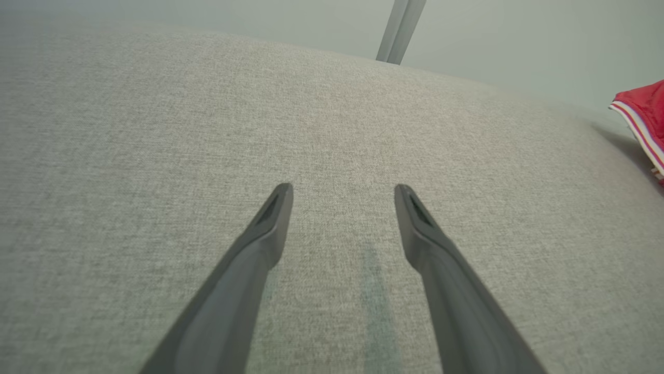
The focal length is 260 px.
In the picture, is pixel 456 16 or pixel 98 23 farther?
pixel 456 16

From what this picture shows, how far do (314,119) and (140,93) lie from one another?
0.392 ft

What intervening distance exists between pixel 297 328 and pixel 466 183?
0.475 ft

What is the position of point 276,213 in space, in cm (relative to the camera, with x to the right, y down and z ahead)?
(-1.9, 1.3, 8.5)

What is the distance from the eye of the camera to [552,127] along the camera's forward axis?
0.298 metres

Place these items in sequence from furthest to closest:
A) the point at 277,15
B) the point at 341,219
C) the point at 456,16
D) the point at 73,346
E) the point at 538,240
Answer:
1. the point at 456,16
2. the point at 277,15
3. the point at 538,240
4. the point at 341,219
5. the point at 73,346

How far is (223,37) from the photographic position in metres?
0.274

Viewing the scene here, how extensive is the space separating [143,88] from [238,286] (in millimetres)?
176

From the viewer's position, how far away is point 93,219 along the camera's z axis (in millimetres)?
104

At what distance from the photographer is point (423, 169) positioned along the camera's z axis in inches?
6.95

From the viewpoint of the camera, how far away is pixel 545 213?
0.577 ft

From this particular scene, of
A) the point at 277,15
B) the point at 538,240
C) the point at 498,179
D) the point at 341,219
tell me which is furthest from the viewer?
the point at 277,15

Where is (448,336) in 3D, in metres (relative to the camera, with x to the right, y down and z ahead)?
(0.029, 0.040, 0.062)

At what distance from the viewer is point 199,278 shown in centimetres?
10.0

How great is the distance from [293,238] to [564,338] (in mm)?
144

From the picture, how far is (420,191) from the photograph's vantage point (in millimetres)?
161

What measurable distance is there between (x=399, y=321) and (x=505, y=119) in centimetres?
26.3

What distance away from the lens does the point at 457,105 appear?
268 mm

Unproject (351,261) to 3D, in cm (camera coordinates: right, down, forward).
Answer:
(0.9, 4.1, 12.0)

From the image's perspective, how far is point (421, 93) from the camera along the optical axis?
0.269 metres

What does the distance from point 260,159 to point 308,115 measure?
6.0cm

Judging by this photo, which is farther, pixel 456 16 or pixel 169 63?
pixel 456 16
